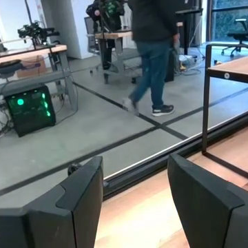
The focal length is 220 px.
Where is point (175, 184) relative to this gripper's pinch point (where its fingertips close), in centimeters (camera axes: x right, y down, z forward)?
(1.7, 0.6, -1.4)

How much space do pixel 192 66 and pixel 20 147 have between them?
10.755 ft

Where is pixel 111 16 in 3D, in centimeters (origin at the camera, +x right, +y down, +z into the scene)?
(-18.1, -158.0, 329.4)

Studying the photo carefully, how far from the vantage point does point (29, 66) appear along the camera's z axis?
9.259 ft

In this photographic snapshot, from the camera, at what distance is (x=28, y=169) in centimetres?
180.4

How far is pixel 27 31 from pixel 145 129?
5.608 ft

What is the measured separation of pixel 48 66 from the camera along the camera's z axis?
2.83 meters

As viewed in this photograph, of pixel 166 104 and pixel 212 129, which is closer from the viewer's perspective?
pixel 212 129

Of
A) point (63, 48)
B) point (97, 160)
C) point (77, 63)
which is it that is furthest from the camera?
point (77, 63)

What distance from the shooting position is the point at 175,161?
9.7cm

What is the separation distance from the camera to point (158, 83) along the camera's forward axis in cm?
229.8

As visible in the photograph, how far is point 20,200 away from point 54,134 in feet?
3.08

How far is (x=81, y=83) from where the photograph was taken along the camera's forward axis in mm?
3990

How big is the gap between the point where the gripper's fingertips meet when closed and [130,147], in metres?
1.87

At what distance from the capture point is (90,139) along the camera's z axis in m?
2.15

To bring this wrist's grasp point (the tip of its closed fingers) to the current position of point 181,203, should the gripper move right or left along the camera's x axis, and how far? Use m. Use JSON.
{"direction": "right", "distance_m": 0.018}

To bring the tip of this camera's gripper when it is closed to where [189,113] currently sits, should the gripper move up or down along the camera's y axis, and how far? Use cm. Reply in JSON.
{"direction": "up", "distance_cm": 13.5}

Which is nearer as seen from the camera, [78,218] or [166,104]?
[78,218]

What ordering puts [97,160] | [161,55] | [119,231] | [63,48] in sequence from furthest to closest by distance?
[63,48] → [161,55] → [119,231] → [97,160]

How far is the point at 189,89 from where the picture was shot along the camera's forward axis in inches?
123.70

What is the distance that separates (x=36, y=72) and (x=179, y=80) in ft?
6.95

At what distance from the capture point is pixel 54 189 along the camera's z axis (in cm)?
7.0

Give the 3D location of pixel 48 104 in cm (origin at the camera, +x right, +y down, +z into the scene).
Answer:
(-83.4, -20.8, 243.0)

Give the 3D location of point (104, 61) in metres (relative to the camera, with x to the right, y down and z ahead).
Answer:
(-0.306, -1.005, 3.565)

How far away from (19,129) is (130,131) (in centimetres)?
116.8

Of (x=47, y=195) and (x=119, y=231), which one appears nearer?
(x=47, y=195)

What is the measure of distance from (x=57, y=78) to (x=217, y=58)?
316.8 centimetres
